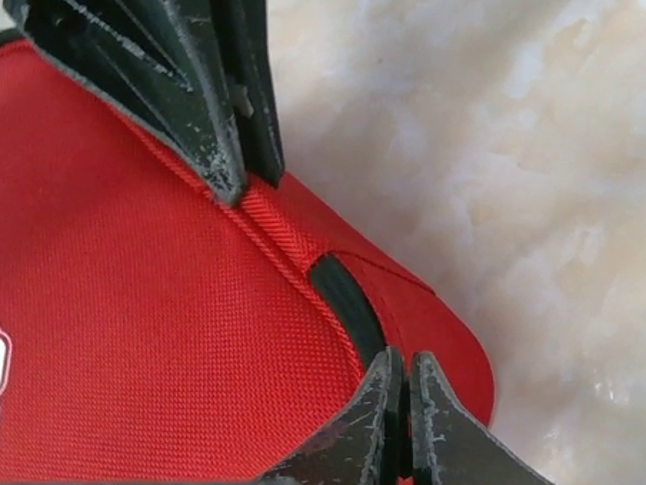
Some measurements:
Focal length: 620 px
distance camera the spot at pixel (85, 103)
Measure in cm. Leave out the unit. 24.2
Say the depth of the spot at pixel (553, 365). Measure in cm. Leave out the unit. 21.4
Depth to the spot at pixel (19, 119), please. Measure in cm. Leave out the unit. 25.7
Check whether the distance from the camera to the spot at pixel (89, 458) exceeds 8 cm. Yes
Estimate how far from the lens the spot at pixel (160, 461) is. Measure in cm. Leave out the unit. 17.5
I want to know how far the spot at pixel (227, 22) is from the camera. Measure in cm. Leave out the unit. 18.6
